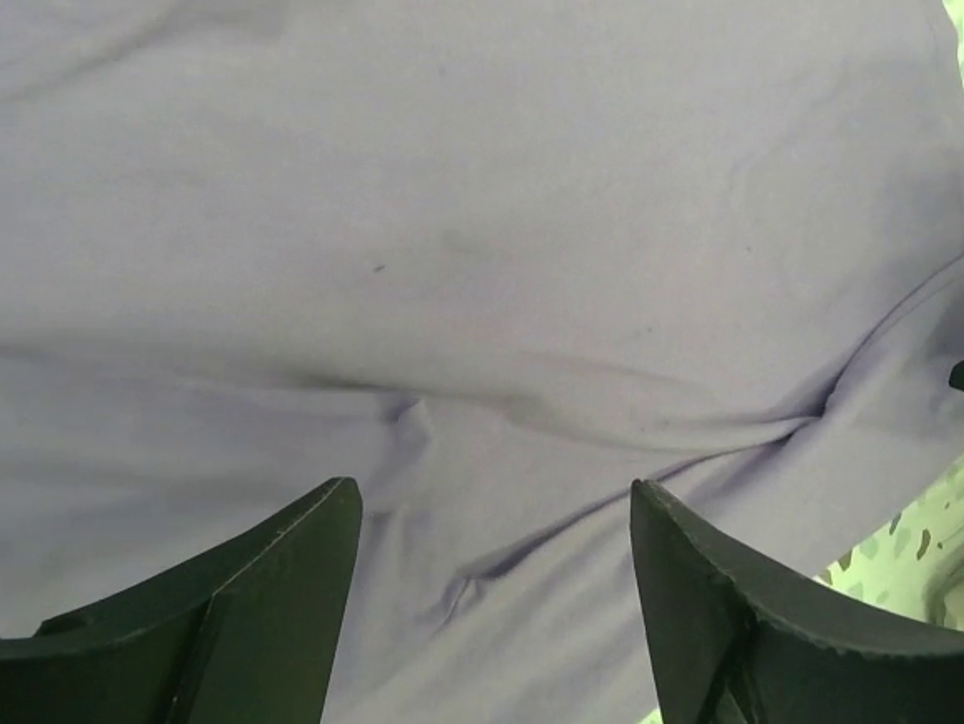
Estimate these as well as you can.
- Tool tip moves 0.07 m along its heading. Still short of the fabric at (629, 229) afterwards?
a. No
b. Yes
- b
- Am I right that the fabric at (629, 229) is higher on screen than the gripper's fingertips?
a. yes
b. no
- a
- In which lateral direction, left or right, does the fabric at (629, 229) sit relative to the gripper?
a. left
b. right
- b
